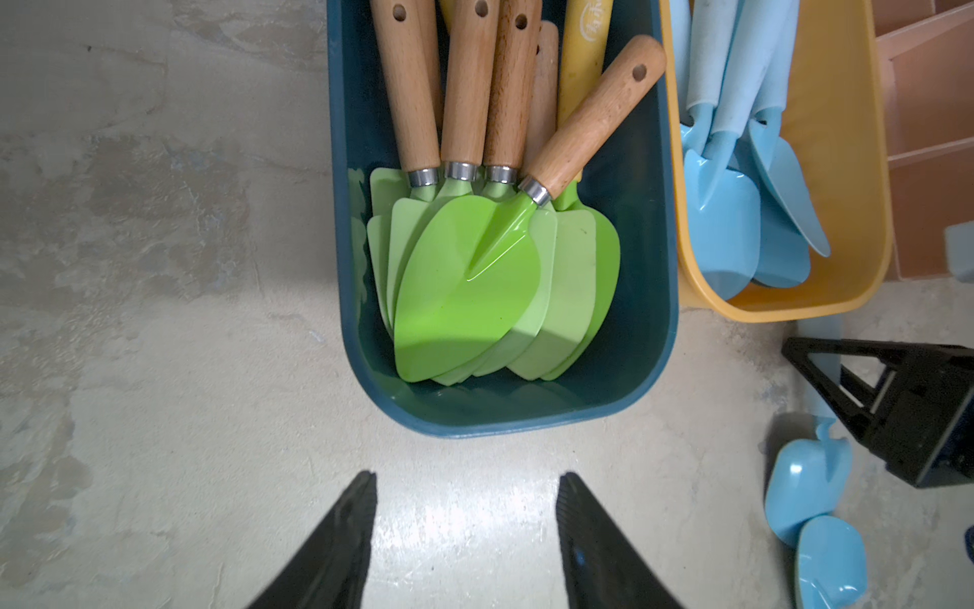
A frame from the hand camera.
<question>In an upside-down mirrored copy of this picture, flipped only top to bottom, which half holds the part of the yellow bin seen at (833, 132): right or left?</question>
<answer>right</answer>
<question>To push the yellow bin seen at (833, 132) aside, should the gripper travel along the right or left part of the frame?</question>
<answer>right</answer>
